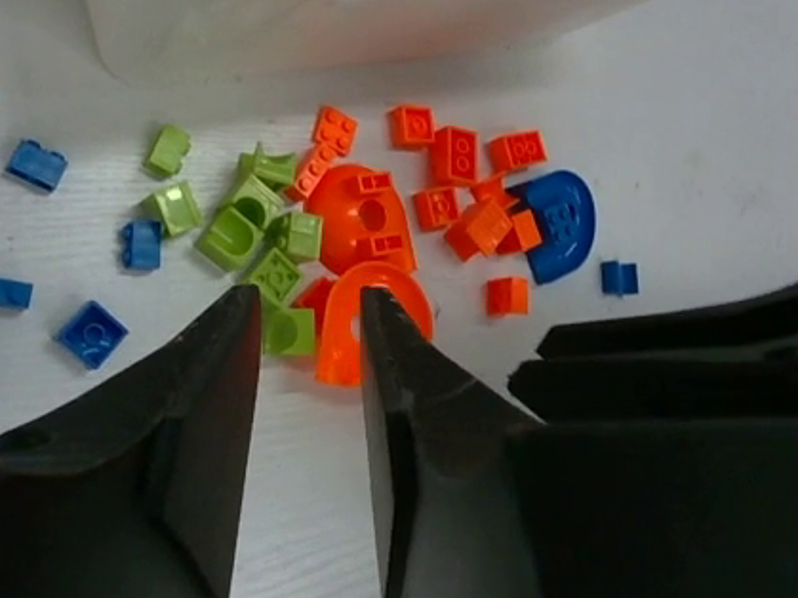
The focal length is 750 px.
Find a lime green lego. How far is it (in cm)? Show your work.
Position in the image: (174, 141)
Endpoints: (156, 176), (181, 129)
Apparent span = sqrt((181 - 156)**2 + (176 - 129)**2) = 53 px
Real span ~ 1.8 cm
Depth = focal length * real span / apparent span = 750 * 1.8 / 53 = 25.5 cm
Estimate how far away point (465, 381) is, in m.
0.096
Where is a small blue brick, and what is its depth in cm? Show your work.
Position in the image: (33, 162)
Endpoints: (13, 152), (61, 176)
Apparent span = sqrt((61 - 13)**2 + (176 - 152)**2) = 54 px
Real span ~ 1.6 cm
Depth = focal length * real span / apparent span = 750 * 1.6 / 54 = 22.2 cm
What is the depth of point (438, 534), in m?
0.067
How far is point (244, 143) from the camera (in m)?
0.281
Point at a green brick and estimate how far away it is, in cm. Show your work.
Position in the image: (174, 204)
Endpoints: (161, 188), (181, 234)
Apparent span = sqrt((181 - 161)**2 + (234 - 188)**2) = 50 px
Real span ~ 1.6 cm
Depth = focal length * real span / apparent span = 750 * 1.6 / 50 = 24.0 cm
